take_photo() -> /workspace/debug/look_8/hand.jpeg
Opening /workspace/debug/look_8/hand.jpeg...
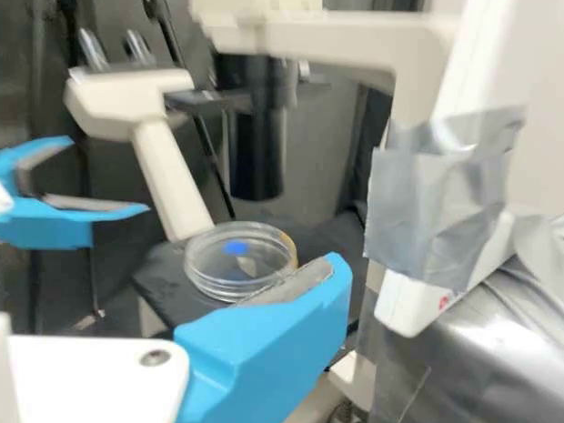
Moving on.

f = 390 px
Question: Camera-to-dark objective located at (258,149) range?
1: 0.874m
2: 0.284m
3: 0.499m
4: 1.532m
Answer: 2

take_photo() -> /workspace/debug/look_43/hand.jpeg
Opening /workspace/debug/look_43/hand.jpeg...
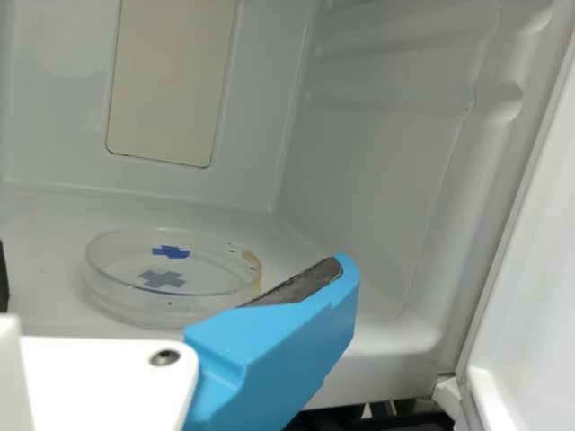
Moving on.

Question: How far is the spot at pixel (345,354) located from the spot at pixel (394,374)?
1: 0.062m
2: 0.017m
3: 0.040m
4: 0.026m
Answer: 3

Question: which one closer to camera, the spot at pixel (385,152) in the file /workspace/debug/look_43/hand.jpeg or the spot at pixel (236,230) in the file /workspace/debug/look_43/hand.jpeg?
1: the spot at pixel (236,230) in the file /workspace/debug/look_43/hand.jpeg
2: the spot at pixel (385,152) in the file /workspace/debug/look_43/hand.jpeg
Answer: 2

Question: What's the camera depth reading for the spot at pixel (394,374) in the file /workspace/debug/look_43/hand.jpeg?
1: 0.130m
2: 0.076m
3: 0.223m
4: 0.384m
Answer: 3

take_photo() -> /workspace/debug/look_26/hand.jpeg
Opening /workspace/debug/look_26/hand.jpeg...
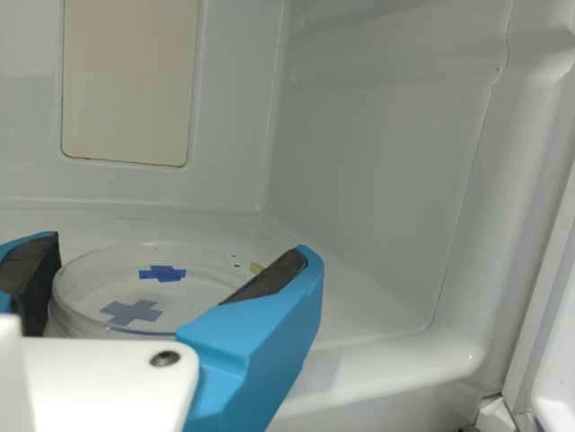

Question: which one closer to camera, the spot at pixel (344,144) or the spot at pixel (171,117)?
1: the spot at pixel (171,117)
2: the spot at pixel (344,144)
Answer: 2

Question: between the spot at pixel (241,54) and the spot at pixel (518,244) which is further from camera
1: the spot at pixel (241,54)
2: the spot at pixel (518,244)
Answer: 1

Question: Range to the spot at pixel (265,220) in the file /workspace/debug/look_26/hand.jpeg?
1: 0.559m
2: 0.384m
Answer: 2

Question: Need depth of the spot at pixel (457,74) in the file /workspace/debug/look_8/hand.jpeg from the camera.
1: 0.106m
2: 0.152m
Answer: 2

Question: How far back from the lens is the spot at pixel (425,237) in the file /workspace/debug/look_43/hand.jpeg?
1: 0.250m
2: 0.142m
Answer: 1

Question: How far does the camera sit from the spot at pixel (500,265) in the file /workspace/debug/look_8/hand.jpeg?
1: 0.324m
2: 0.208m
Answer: 2

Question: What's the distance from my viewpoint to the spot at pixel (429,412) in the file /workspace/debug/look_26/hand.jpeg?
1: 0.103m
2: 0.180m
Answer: 2

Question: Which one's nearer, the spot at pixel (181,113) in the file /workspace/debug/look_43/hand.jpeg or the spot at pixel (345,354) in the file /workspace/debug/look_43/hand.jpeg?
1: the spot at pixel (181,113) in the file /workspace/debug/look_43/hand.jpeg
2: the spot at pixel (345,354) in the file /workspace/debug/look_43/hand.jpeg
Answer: 2

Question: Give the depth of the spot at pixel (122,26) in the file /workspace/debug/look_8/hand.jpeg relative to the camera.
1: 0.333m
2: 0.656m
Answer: 2

